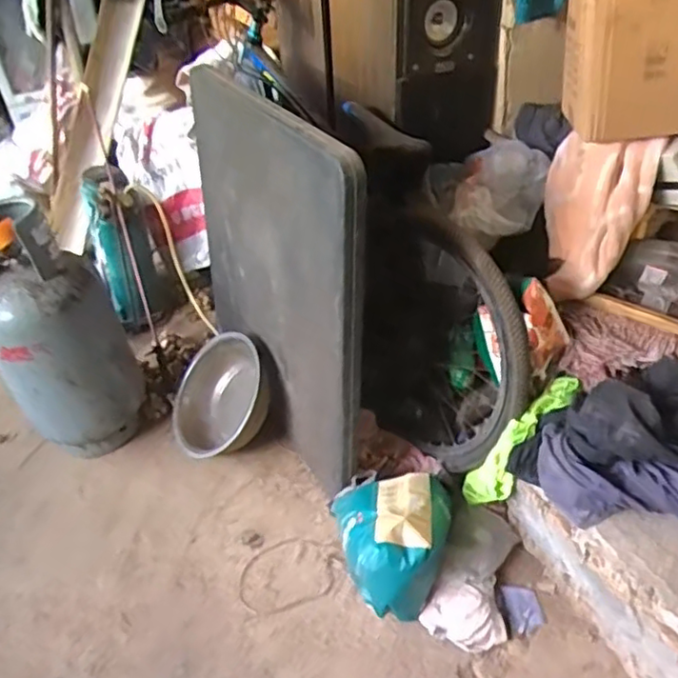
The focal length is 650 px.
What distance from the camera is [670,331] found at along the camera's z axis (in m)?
1.354

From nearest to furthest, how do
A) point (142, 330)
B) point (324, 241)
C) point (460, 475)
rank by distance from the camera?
point (324, 241)
point (460, 475)
point (142, 330)

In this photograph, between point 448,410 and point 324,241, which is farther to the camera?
point 448,410

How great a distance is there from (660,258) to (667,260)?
1.5 cm

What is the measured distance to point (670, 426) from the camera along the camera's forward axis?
1225mm

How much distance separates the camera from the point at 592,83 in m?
1.307

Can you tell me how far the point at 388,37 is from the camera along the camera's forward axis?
1.457 metres

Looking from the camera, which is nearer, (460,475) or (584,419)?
(584,419)

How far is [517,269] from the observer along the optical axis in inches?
61.10

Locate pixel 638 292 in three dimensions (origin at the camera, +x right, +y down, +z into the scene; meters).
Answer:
(0.691, -0.107, 1.507)

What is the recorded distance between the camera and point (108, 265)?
2289mm

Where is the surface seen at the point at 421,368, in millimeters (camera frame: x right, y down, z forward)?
(212, 77, 1678)

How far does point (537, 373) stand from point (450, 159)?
62.5cm

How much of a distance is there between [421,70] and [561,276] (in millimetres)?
567

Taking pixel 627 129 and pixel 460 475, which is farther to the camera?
pixel 460 475

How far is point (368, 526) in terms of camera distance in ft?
4.256

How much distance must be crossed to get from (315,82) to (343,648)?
152.0cm

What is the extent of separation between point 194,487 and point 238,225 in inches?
27.29

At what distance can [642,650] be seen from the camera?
1137 millimetres

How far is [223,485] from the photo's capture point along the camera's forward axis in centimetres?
169.5

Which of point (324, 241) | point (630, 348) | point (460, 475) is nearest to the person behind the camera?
point (324, 241)

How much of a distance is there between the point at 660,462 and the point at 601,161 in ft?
2.067

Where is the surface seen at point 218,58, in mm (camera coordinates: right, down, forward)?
(-371, -863, 2010)
